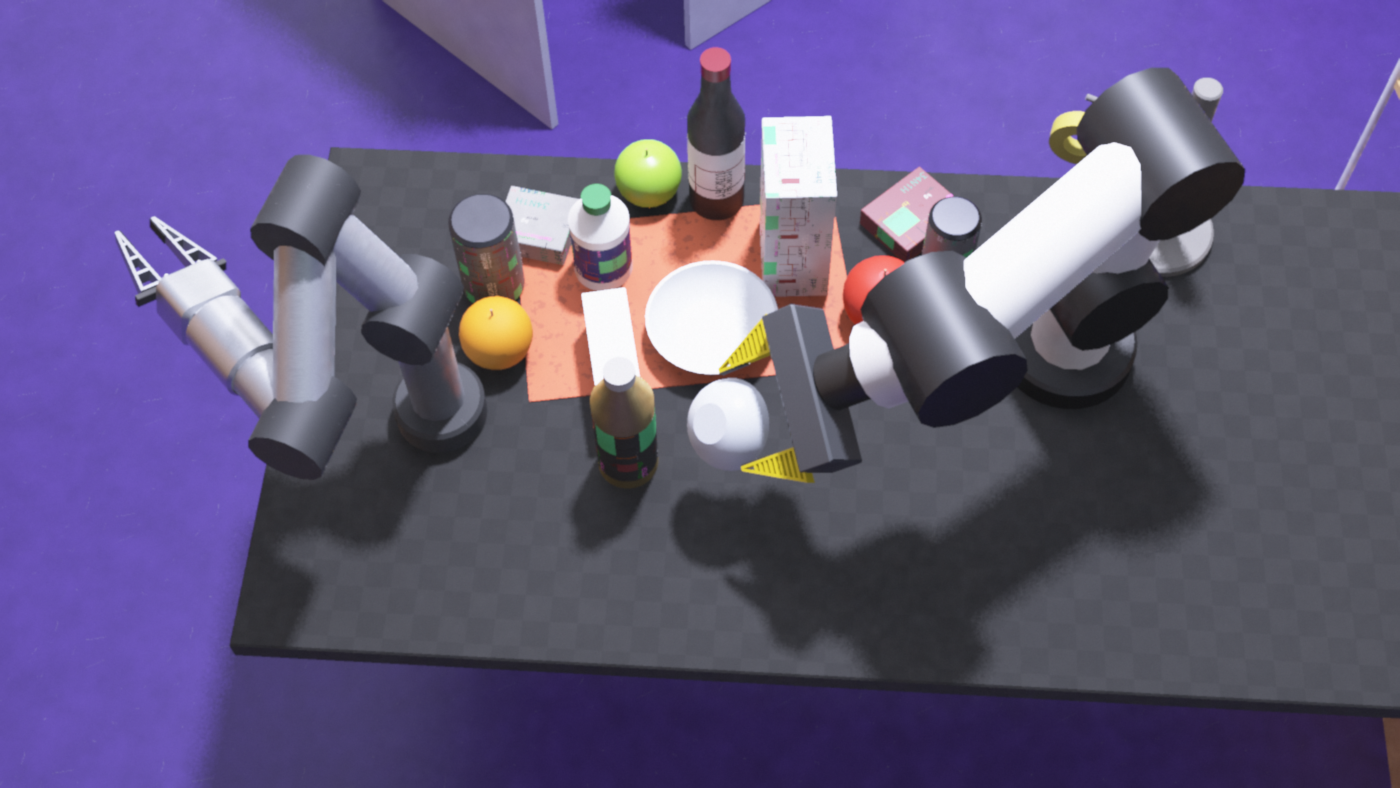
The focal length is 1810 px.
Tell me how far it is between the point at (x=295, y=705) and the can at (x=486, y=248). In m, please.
The point at (x=295, y=705) and the can at (x=486, y=248) are 0.85 m apart.

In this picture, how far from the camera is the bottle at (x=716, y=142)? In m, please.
The distance between the lens and the bottle at (x=716, y=142) is 1.84 m.

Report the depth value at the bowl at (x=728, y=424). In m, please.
The distance from the camera to the bowl at (x=728, y=424) is 1.67 m.

